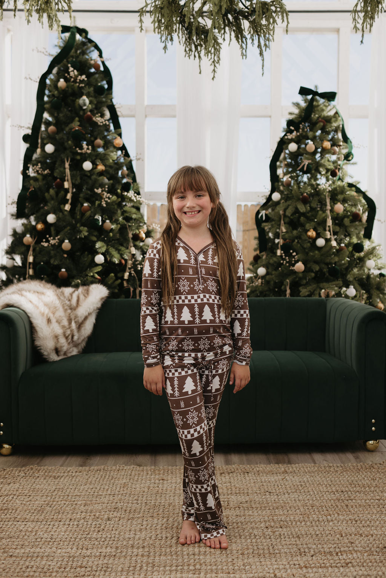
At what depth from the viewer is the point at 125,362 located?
263cm

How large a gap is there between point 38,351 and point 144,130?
3.08 metres

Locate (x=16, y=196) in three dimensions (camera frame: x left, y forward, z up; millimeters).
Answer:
(1729, 4680, 902)

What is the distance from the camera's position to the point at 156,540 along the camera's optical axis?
175cm

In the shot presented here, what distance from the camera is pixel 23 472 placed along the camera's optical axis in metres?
2.31

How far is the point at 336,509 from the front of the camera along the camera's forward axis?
194 centimetres

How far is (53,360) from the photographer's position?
2.69 m

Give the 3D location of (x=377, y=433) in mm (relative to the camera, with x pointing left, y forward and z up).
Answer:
(-973, 2520, -759)

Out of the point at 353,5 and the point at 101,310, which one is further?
the point at 353,5

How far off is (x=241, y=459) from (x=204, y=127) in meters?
3.34

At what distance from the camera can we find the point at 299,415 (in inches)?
99.2

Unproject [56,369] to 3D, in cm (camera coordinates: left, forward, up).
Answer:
(72, 254, -43)

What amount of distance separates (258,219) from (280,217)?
0.68 feet

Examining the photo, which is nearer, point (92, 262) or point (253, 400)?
point (253, 400)

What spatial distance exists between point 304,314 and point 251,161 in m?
2.48

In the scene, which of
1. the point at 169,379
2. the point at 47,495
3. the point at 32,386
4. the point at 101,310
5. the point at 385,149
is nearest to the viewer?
the point at 169,379

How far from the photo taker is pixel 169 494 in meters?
2.09

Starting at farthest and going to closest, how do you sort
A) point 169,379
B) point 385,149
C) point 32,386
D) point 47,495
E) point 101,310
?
point 385,149 → point 101,310 → point 32,386 → point 47,495 → point 169,379

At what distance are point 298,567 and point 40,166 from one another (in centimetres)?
309

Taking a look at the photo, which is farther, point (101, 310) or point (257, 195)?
point (257, 195)

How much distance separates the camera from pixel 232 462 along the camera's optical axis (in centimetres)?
244

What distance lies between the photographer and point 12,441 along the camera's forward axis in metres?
2.50

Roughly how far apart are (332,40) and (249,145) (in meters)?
1.42
